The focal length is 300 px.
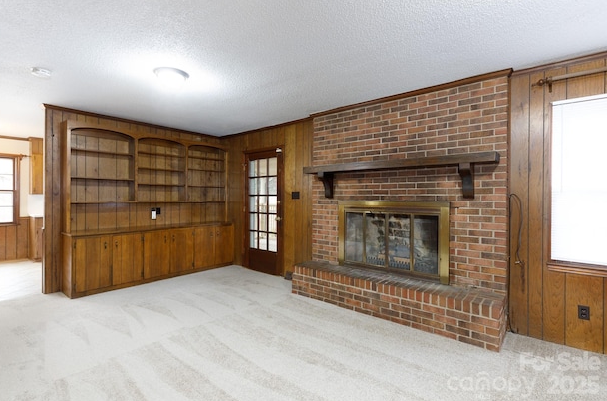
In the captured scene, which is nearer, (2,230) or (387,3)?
(387,3)

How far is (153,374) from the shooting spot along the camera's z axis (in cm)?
218

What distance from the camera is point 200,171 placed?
5577 millimetres

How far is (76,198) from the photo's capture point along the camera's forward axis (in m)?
4.19

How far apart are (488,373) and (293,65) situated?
2895 millimetres

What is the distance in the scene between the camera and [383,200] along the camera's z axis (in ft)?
11.8

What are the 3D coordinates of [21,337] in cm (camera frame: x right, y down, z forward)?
(-256, 124, 274)

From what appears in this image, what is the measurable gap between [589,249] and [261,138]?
439 cm

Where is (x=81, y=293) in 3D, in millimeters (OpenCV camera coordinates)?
(-2822, 1183, 3843)

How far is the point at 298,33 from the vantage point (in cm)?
217

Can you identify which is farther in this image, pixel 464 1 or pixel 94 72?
pixel 94 72

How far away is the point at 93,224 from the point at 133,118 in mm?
1659

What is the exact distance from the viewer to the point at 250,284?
4408 mm

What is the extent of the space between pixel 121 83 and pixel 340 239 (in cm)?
302

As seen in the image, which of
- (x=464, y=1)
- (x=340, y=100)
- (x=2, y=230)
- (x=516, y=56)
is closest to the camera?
(x=464, y=1)

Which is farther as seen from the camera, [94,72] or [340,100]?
[340,100]

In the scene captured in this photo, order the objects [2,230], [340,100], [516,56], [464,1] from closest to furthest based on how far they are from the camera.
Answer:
[464,1] < [516,56] < [340,100] < [2,230]

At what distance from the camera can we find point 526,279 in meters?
2.77

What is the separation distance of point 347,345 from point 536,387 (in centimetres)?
132

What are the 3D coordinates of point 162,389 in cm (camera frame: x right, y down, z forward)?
(-93, 126, 201)

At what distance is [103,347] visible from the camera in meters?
2.55

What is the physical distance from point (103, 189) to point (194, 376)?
11.3ft

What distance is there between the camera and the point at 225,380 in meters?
2.11
